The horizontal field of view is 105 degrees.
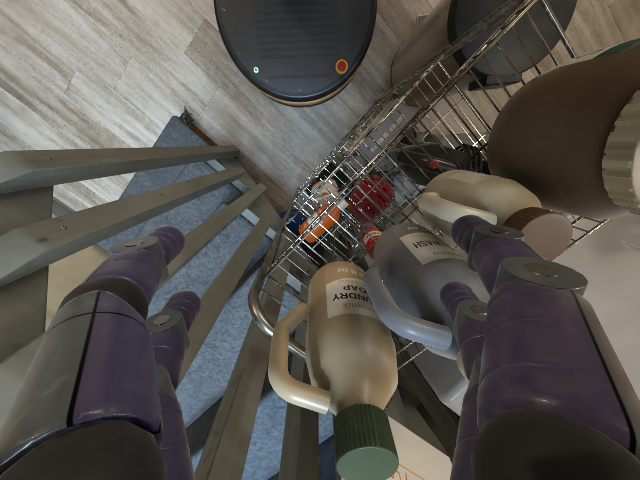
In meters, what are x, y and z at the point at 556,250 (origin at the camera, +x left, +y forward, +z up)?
(-0.230, 0.239, -0.010)

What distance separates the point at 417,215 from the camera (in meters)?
0.95

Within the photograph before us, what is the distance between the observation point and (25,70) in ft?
3.82

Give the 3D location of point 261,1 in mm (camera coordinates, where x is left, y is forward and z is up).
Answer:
(209, 876, 851)

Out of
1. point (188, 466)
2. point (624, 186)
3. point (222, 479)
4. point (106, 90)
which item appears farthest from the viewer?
point (106, 90)

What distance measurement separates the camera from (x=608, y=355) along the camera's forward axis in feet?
0.16

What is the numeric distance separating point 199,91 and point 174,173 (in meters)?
0.42

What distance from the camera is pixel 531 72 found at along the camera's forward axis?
118.5 cm

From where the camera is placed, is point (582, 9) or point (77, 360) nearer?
point (77, 360)

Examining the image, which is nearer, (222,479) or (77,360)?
(77,360)

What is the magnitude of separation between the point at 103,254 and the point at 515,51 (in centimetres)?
194.2

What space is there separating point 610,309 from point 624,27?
1444mm

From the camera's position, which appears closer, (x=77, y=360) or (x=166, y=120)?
(x=77, y=360)

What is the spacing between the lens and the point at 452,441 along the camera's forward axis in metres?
1.24

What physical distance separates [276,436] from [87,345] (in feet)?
2.85

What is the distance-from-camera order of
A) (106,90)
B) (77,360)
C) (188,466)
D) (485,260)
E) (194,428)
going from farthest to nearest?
(106,90) > (194,428) > (485,260) > (188,466) > (77,360)

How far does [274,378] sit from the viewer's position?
0.812ft

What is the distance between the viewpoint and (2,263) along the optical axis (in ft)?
0.87

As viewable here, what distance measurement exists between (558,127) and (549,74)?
9.2cm

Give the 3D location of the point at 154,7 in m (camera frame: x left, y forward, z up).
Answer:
(0.729, 1.083, 1.024)

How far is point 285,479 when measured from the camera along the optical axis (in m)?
0.32

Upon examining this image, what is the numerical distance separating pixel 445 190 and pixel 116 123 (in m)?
1.60

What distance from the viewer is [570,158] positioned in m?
0.25
